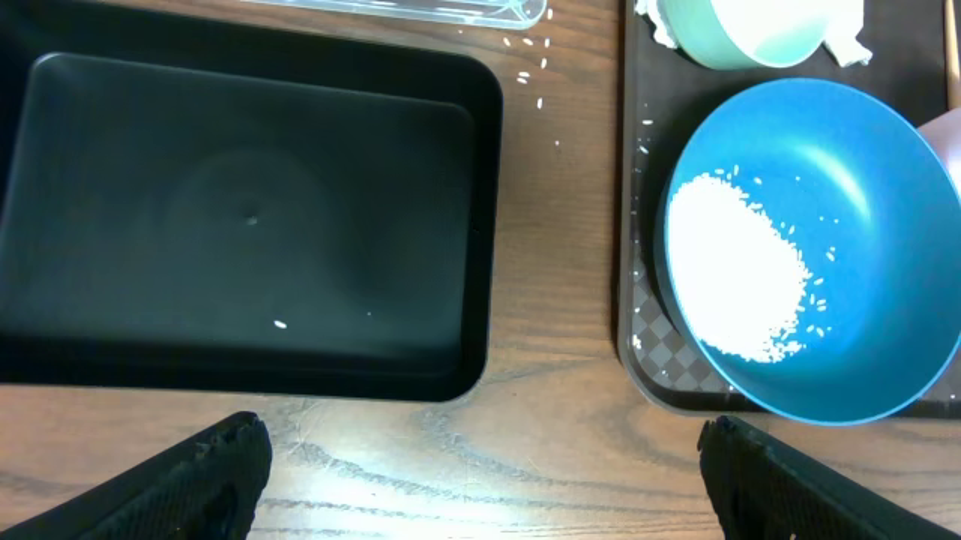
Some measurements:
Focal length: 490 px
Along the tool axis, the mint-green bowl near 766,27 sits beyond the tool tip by 29.8 cm.
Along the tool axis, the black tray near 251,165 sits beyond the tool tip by 20.1 cm.
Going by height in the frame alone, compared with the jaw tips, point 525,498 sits lower.
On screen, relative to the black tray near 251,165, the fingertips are lower.
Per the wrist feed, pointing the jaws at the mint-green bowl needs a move up.
